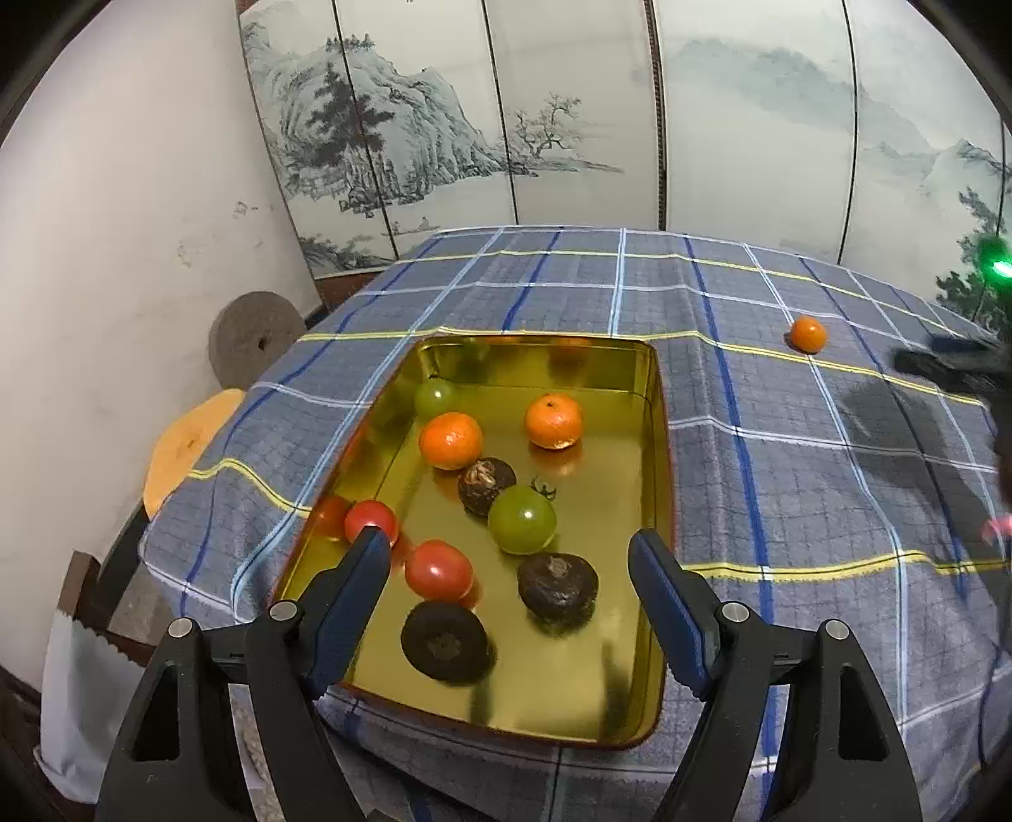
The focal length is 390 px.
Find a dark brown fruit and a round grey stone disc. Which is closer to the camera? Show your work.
Dark brown fruit: at (490, 475), depth ~ 22.1 cm
Round grey stone disc: at (254, 329), depth ~ 128.6 cm
Depths: 22.1 < 128.6
Answer: dark brown fruit
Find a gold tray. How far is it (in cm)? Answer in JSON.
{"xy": [588, 686], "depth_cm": 15.2}
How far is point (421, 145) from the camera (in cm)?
99.3
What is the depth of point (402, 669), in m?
0.167
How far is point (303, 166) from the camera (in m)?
1.111
